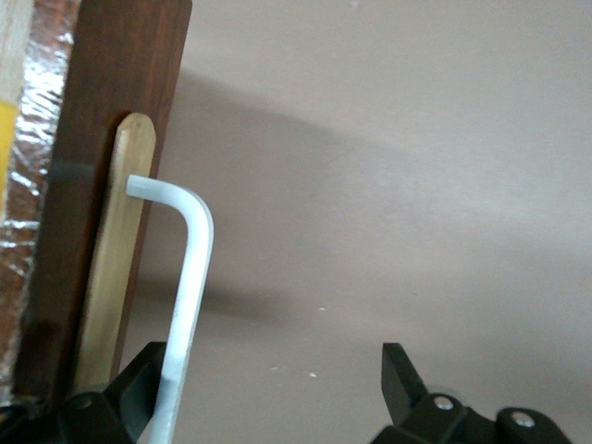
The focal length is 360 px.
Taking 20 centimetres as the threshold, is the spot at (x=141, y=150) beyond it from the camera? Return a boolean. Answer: False
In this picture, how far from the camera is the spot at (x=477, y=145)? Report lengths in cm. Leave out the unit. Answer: 28.5
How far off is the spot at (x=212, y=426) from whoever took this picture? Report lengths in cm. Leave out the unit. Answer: 28.9
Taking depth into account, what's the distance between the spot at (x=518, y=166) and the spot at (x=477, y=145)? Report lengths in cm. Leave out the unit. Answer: 3.8
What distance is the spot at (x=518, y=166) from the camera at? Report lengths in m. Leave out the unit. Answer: 0.288
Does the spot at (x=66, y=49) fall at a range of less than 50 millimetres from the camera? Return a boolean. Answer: False
